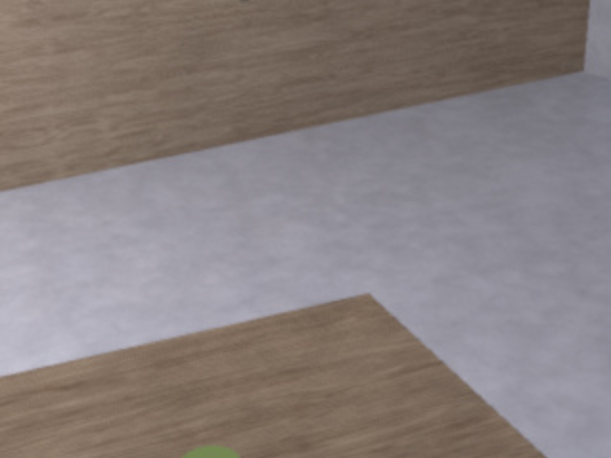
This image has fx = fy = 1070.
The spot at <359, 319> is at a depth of 38.1 inches.
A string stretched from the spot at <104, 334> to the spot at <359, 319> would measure 58.2 inches.
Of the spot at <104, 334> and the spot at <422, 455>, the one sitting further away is the spot at <104, 334>.
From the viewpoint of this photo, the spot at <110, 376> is 34.9 inches away.
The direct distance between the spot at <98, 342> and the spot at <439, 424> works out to 63.4 inches.
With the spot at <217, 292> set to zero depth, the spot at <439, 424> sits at -67.5 inches.
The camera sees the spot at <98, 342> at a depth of 91.6 inches.
